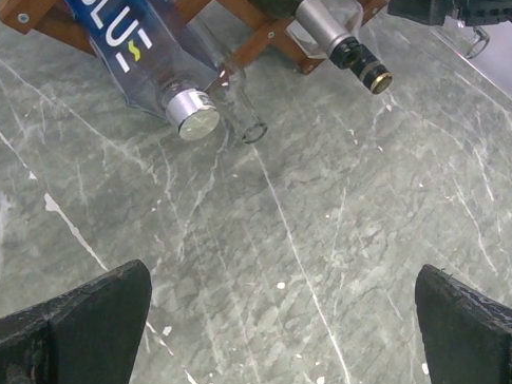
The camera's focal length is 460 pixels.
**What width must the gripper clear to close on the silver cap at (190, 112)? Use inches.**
1.2 inches

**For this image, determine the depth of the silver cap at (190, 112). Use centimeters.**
32.3 centimeters

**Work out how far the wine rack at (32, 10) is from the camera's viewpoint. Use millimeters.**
327 millimeters

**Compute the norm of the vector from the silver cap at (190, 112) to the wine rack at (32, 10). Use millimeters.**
139 millimeters

